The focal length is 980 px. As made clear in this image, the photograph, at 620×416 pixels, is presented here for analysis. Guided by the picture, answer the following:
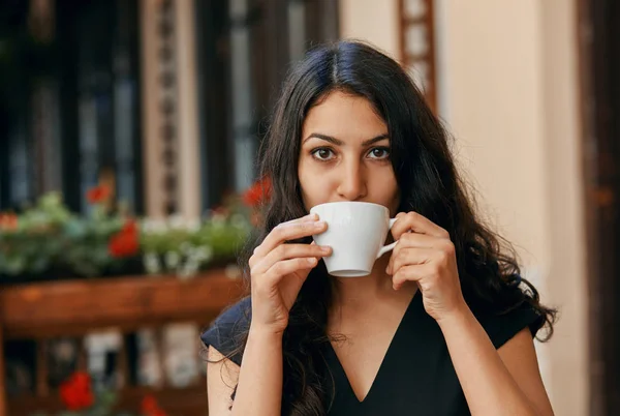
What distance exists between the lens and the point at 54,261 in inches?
122

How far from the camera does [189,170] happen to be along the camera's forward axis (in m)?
7.16

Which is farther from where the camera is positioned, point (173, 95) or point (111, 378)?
point (173, 95)

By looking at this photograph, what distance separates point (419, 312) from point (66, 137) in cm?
825

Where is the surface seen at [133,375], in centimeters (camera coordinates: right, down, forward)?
(-85, 80, 472)

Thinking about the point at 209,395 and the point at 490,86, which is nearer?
the point at 209,395

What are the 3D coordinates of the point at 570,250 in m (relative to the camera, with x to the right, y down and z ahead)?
(0.91, 0.15, 3.44)

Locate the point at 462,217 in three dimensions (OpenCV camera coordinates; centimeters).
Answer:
(21, 1, 136)

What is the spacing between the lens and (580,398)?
3.42 meters

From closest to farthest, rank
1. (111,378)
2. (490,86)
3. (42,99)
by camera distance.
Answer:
(490,86), (111,378), (42,99)

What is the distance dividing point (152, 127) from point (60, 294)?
195 inches

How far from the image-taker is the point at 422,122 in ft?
4.17

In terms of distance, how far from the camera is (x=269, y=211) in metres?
1.37

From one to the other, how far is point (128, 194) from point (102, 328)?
5.38m

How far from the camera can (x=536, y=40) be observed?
11.2 ft

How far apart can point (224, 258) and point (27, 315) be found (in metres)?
0.73

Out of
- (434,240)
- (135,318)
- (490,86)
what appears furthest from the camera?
(490,86)

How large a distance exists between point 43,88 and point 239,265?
8.18m

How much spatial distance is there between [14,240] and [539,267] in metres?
1.76

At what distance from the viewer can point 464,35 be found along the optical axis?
3820 mm

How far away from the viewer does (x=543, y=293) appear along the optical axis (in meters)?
3.42

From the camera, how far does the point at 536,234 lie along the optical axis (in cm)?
347

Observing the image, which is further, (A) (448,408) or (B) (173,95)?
(B) (173,95)
